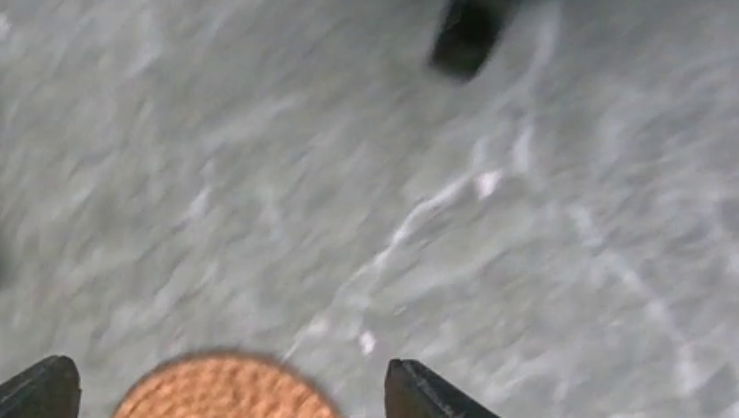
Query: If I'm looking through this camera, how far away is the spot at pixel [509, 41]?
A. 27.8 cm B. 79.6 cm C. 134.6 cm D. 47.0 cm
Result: A
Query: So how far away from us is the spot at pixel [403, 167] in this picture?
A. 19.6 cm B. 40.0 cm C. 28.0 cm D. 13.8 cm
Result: C
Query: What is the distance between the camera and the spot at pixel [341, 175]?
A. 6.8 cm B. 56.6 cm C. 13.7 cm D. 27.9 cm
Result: D
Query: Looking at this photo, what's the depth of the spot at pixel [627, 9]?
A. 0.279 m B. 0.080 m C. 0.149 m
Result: A
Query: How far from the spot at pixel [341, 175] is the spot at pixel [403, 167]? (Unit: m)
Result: 0.023 m
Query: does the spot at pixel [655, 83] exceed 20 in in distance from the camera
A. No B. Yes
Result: A
